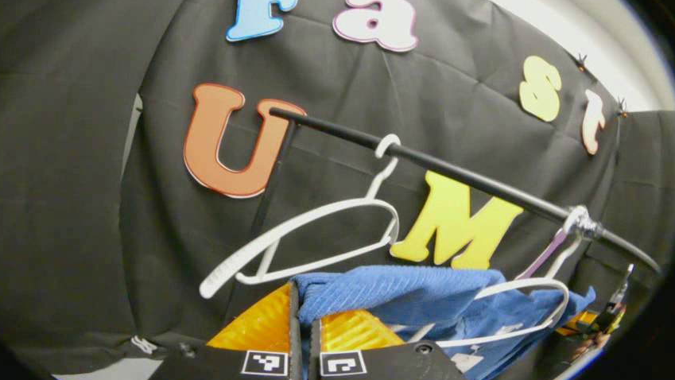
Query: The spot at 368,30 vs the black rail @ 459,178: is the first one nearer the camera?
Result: no
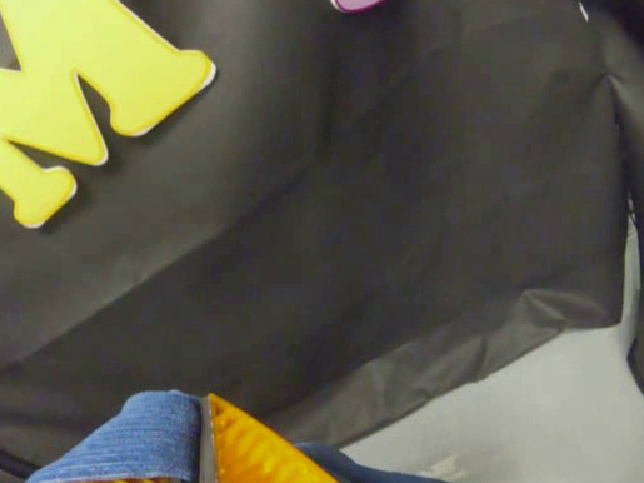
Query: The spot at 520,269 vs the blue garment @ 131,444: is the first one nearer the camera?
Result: no
